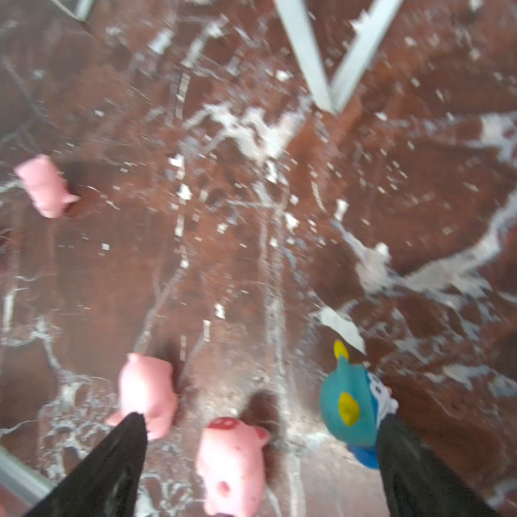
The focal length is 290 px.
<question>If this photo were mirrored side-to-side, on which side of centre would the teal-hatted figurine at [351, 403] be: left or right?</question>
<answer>Left.</answer>
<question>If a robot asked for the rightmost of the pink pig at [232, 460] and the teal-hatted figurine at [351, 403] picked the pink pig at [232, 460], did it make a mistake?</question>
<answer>Yes.</answer>
